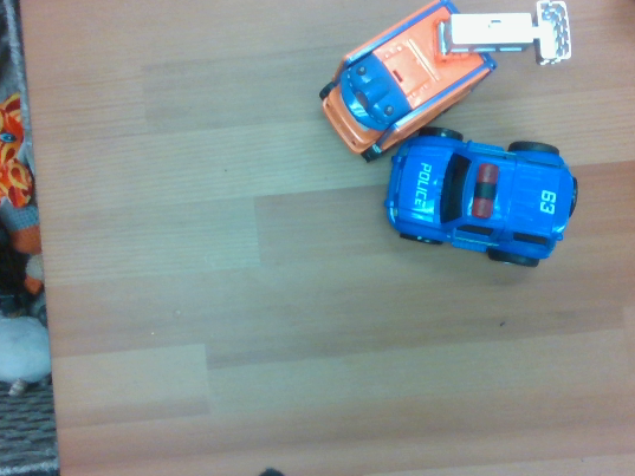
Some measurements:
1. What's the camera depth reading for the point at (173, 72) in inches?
19.4 in
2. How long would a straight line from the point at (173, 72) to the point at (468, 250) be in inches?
9.3 in
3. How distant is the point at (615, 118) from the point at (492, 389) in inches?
7.9 in
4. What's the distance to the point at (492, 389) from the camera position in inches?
18.9 in
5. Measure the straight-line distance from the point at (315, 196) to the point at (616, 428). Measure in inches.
9.9 in
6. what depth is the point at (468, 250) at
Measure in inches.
19.1 in
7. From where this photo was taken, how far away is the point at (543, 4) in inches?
17.1 in
